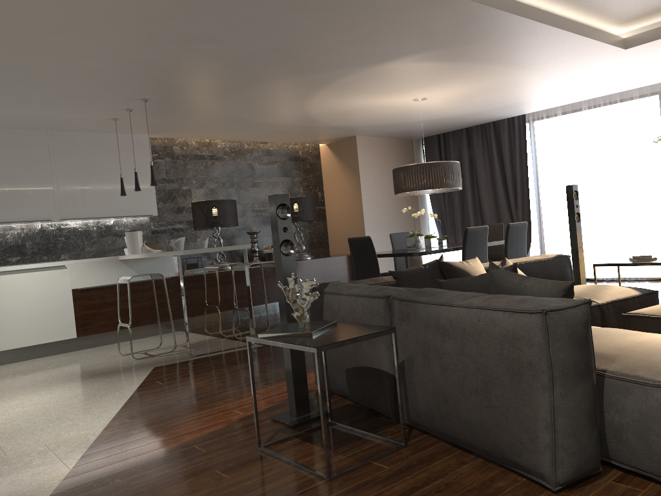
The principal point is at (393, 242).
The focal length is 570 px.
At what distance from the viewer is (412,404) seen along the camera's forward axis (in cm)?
277

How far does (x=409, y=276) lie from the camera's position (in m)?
3.87

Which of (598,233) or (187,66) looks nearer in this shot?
(187,66)

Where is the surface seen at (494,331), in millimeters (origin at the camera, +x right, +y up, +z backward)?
(400, -353, -2247)

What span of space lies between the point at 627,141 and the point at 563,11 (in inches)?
140

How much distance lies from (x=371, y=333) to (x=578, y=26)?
3571 millimetres

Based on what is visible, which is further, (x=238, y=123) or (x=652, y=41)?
(x=238, y=123)

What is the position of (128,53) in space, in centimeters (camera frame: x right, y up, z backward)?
(-197, 140, -424)

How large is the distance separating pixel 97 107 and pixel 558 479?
5528 mm

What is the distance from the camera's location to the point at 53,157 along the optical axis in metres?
6.48

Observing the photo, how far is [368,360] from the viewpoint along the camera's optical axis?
3085 millimetres

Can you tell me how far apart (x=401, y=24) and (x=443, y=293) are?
2.35 meters

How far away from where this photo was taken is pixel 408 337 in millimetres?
2740

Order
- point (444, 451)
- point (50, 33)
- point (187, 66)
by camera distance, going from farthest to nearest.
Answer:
point (187, 66) > point (50, 33) > point (444, 451)

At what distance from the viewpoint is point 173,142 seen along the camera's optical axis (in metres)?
7.78

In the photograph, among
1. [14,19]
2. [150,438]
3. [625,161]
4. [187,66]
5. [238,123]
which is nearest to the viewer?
[150,438]

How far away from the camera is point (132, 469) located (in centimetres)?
269

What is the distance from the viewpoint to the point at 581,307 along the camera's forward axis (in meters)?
2.13

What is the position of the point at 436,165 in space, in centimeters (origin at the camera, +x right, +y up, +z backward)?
(48, 85, -628)

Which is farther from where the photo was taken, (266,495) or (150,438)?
(150,438)

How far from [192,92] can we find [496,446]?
14.9 feet

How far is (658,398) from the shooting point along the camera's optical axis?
2.01 m

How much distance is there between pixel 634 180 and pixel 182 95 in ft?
19.0
